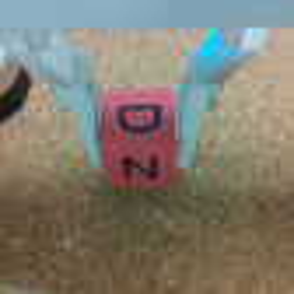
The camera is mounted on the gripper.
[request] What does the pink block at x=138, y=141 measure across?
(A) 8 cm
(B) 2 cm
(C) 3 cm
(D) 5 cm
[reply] C
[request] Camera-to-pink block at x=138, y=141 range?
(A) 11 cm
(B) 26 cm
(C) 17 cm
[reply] C
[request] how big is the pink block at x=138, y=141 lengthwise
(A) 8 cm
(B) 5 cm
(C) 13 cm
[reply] B
